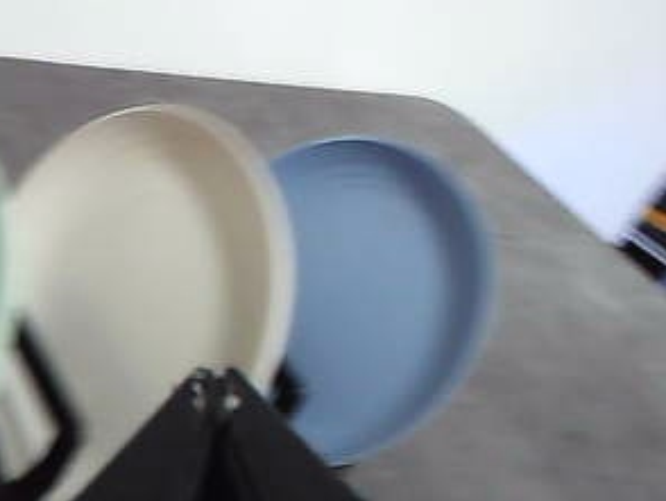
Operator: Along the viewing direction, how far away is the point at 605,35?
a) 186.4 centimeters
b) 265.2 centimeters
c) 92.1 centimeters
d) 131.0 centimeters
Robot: d) 131.0 centimeters
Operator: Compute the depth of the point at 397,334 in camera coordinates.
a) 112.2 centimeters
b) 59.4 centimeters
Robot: b) 59.4 centimeters
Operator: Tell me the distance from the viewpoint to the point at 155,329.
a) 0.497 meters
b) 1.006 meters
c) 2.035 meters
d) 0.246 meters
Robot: a) 0.497 meters
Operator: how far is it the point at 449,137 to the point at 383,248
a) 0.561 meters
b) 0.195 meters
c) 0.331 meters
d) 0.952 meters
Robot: a) 0.561 meters
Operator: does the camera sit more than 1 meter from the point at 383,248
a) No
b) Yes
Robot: a) No
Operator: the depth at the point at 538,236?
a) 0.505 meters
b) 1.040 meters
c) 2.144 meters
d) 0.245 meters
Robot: b) 1.040 meters
